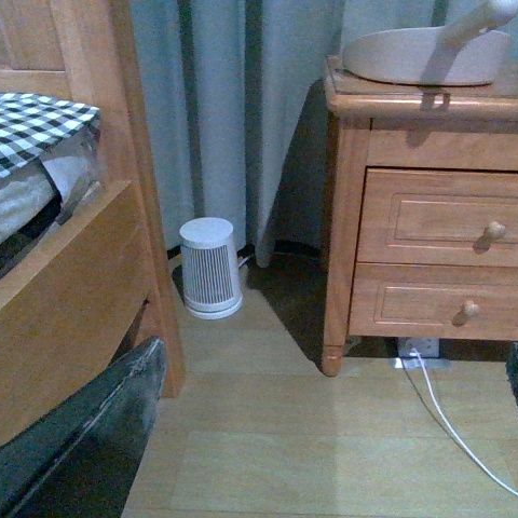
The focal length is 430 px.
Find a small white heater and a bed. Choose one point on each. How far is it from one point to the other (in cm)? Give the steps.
Small white heater: at (212, 269), depth ≈ 88.7 cm
Bed: at (16, 141), depth ≈ 36.6 cm
Difference across the image ≈ 13.2 cm
Depth difference = 88.7 − 36.6 = 52.1 cm
Total distance = √(difference across the image² + depth difference²) = √(13.2² + 52.1²) = 53.7 cm
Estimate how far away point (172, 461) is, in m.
0.659
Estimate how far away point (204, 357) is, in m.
0.850
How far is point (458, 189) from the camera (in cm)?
58.6
